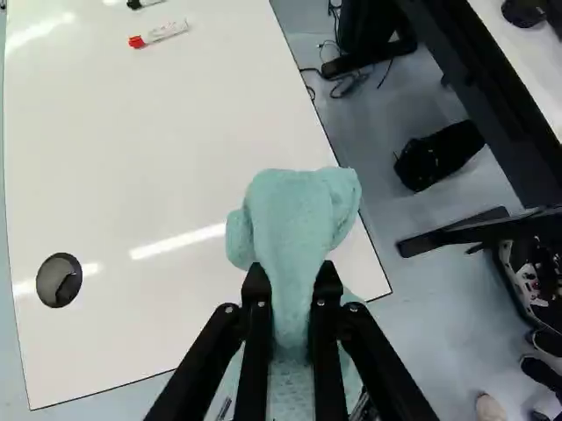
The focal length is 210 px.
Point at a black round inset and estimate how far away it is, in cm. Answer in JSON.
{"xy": [59, 275], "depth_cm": 33.4}
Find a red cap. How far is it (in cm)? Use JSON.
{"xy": [135, 41], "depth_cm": 39.4}
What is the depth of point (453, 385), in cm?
94.7
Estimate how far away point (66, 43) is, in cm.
41.9
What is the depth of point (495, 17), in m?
0.384
